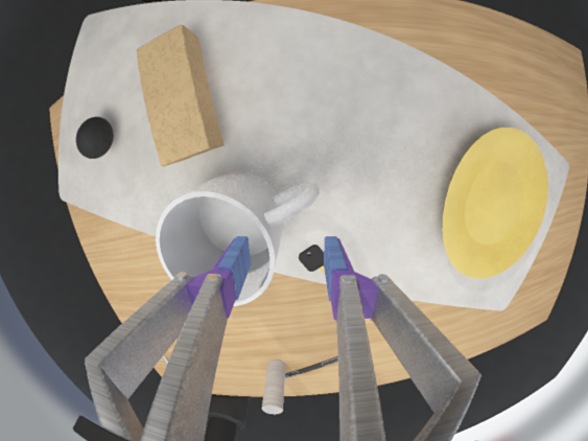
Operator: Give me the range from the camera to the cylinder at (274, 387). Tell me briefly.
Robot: Its depth is about 24.6 centimetres.
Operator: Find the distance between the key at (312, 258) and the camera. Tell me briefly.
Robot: Somewhere near 22.8 centimetres.
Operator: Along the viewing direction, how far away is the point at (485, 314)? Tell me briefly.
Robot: The depth is 25.7 centimetres.
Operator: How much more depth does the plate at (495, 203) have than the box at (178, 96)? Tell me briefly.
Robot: About 4.5 centimetres.
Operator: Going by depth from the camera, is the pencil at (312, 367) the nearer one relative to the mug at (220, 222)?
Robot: No.
